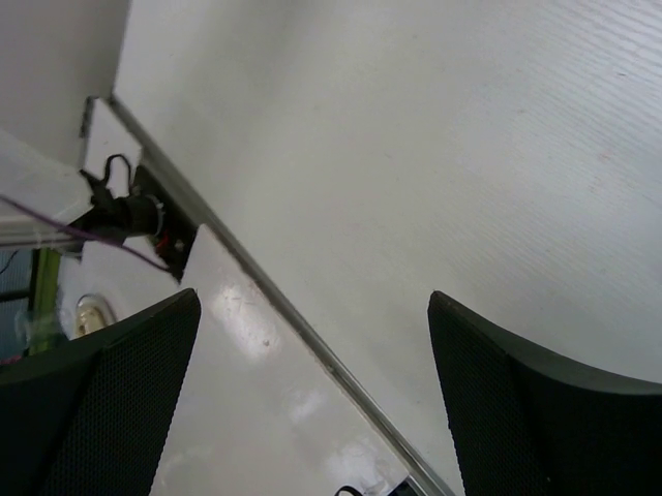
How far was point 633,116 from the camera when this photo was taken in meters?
0.259

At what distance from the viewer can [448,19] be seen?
327 mm

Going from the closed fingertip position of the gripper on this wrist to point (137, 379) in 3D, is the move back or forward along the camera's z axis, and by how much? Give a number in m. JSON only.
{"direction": "back", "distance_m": 0.048}

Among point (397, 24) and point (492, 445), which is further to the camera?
point (397, 24)

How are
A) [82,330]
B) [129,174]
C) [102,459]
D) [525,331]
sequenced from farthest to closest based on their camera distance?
[82,330]
[129,174]
[525,331]
[102,459]

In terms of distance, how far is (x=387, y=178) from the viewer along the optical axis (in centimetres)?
38.0

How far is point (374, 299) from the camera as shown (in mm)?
404

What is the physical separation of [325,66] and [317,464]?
1.460 ft

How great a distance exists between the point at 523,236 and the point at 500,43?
5.80 inches

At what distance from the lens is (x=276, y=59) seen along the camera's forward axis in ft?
1.488

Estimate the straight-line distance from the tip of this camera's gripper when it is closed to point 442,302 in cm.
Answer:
4.6

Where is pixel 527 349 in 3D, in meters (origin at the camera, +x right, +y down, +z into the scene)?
(0.044, 0.022, 0.091)

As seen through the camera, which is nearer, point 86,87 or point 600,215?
point 600,215

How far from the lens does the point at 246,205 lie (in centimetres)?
51.5

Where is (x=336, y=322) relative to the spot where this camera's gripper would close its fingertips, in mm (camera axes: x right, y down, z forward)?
(12, 58, 290)

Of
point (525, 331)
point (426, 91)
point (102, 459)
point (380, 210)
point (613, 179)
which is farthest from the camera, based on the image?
point (380, 210)

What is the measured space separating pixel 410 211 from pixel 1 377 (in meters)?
0.331

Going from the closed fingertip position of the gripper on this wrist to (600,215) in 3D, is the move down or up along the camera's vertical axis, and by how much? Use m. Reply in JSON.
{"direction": "up", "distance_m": 0.043}

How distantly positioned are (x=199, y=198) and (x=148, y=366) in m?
0.506

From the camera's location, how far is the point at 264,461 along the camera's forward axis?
541mm

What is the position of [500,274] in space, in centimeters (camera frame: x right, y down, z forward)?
(13.5, 1.6, 32.3)

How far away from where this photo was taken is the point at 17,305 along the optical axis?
143.47 inches

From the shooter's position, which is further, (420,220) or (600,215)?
(420,220)

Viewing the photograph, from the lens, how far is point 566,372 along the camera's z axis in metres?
0.077

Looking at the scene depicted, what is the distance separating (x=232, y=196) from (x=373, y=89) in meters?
0.242

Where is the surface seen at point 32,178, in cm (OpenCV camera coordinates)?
(-33.7, -8.6, 45.2)

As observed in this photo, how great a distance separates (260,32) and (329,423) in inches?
17.92
